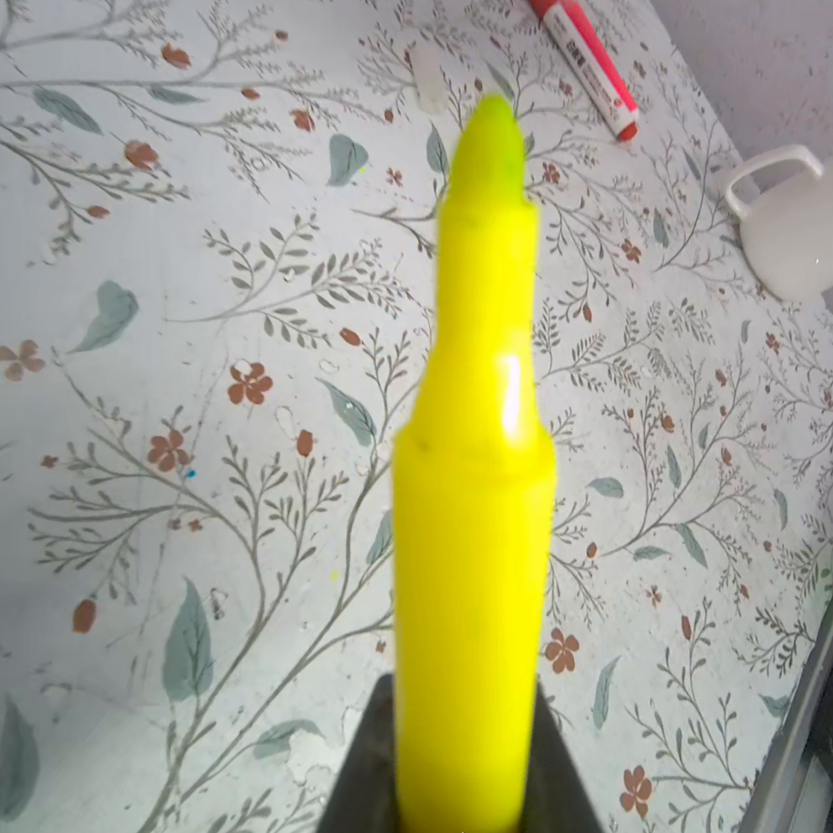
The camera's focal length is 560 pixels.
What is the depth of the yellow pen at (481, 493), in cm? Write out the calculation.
True span ≈ 1.5 cm
Opposite edges: (394, 493), (553, 493)
Span in the image = 553 − 394 = 159 px
Depth = focal length × true span / span in the image = 560 × 1.5 / 159 = 5.3 cm
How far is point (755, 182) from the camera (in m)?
0.513
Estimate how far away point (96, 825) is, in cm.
14.9
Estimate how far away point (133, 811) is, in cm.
15.4
